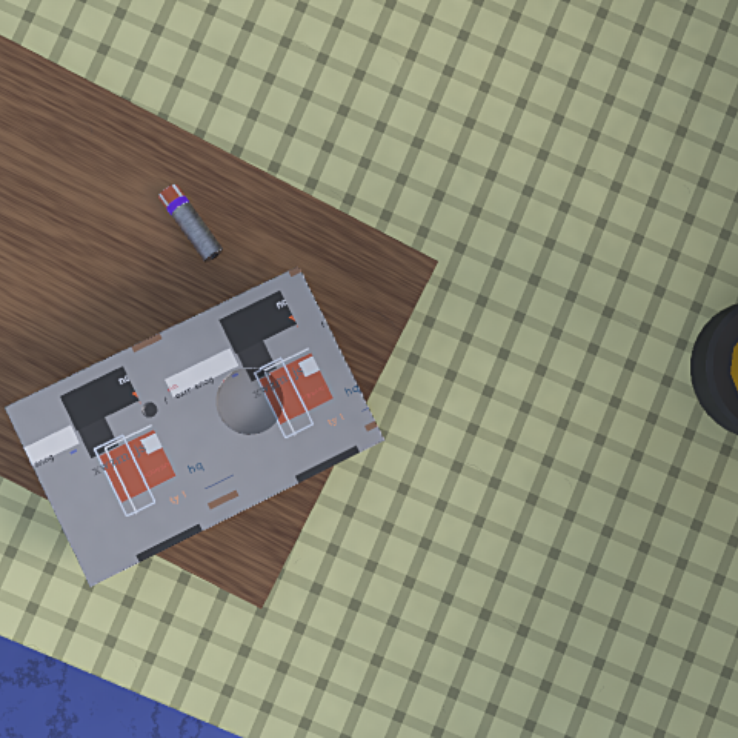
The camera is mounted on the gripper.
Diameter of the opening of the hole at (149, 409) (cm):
0.9
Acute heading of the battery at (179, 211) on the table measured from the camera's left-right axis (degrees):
54
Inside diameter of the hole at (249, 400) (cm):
3.7
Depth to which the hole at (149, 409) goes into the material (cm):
0.9
